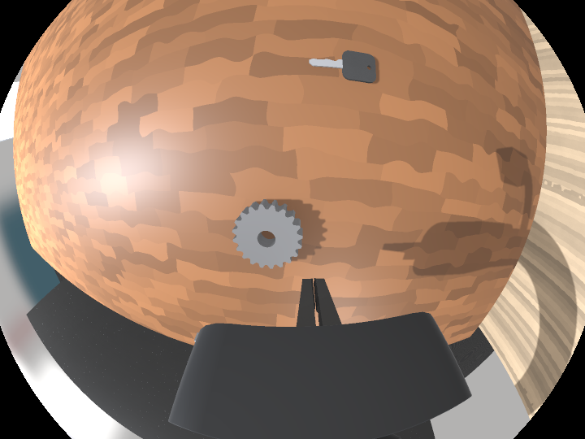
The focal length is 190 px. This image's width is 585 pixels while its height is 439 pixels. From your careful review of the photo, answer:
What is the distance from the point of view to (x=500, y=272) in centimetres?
18.0

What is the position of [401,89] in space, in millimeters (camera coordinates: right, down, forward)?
(91, -108, 117)

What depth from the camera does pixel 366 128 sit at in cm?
13.3

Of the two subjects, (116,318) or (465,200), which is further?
(116,318)

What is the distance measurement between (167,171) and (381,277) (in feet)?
0.782

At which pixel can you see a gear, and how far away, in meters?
(271,223), 0.149 meters

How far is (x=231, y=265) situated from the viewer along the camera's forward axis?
0.185 m

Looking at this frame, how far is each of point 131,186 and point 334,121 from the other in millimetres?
215

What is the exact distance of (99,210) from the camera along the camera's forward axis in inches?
6.82

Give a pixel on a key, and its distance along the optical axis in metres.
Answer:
(352, 66), 0.112 metres

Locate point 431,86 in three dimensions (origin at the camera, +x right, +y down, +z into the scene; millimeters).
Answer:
(123, -118, 112)

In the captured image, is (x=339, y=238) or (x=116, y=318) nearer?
(x=339, y=238)

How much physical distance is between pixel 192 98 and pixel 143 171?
90 mm

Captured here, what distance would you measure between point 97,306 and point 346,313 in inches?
39.13

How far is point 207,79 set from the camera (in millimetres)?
122

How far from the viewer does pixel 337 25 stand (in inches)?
3.92

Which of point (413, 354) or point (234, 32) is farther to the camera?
point (234, 32)

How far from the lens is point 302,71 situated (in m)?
0.119

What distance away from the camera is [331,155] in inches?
5.63
